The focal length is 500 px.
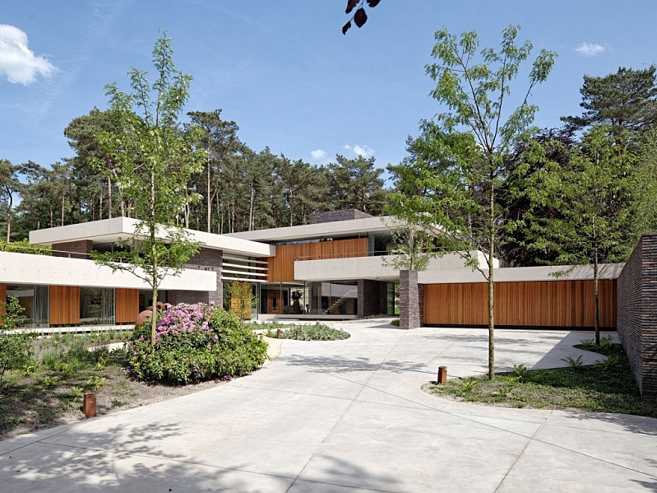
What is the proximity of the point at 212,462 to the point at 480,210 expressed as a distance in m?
7.21

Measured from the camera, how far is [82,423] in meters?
7.23

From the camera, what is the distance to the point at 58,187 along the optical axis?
150ft

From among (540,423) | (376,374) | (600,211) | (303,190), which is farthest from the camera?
(303,190)

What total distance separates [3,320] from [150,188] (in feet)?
12.2

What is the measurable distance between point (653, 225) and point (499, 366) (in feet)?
30.4

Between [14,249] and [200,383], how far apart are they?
1814 cm

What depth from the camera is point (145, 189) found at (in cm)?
1052

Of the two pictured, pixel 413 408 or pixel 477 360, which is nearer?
pixel 413 408

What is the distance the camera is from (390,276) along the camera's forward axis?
29.8 m

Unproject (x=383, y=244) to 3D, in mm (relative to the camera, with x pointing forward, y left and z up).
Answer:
(32044, -3517, 161)

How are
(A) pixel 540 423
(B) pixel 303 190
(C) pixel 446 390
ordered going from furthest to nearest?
(B) pixel 303 190 > (C) pixel 446 390 > (A) pixel 540 423

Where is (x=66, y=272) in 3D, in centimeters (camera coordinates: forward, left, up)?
(2179, 1152, -112)

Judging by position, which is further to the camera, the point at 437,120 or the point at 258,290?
the point at 258,290

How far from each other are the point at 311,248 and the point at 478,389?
24754 millimetres

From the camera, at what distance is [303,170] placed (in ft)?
163

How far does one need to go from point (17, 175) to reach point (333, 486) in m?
58.4

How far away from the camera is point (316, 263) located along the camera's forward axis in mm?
32210

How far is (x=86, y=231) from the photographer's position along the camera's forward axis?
24952 millimetres

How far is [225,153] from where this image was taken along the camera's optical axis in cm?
4878

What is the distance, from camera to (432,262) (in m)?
28.7

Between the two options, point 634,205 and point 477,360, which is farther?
point 634,205

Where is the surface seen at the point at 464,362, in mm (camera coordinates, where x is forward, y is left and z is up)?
(12846, -3467, -2963)
